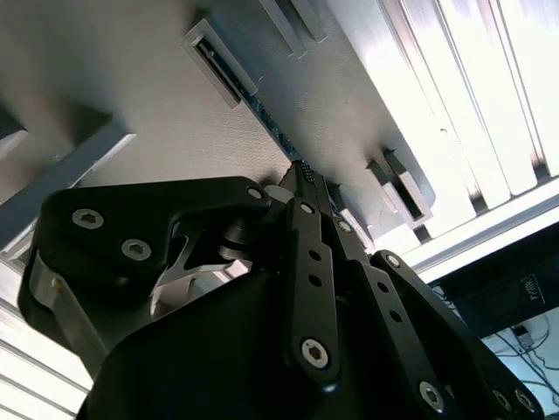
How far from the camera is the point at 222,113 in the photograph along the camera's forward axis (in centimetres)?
17.9

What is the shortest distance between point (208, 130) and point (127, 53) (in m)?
0.051

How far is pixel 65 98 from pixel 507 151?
9.60 inches

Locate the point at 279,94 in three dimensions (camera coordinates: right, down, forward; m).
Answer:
(0.001, -0.057, 0.175)

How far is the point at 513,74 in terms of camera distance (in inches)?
6.99

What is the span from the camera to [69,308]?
0.075 meters

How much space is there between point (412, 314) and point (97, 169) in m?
0.175

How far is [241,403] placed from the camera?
5.8 cm

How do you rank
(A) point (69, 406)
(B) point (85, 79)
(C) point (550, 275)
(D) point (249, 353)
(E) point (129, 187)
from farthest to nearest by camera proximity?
1. (C) point (550, 275)
2. (A) point (69, 406)
3. (B) point (85, 79)
4. (E) point (129, 187)
5. (D) point (249, 353)

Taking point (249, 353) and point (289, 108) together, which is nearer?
point (249, 353)

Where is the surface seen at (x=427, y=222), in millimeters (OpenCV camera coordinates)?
(97, 10, 225)

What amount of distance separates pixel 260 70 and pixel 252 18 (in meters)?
0.023

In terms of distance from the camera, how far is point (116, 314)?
73mm

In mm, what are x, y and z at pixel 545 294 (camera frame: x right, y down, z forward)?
(680, 222, 870)

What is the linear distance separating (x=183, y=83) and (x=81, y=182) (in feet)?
0.276

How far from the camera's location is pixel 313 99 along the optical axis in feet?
0.579

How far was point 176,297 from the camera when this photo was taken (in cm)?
24.6

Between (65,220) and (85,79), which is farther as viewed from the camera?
(85,79)

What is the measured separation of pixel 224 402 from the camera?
57 millimetres

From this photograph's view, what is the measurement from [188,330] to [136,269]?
17 mm

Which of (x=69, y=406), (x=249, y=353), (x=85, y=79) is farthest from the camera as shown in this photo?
(x=69, y=406)

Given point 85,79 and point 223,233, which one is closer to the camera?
point 223,233

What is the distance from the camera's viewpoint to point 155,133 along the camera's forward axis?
18.3 cm
